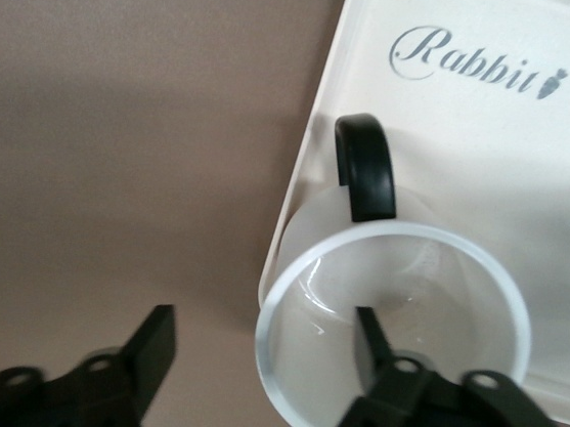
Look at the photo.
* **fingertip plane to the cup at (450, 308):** 3 cm
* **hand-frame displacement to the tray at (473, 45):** 10 cm right, then 13 cm up, then 4 cm forward
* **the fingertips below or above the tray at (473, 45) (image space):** below
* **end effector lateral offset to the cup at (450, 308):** 9 cm right
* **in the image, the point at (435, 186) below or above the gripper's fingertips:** above
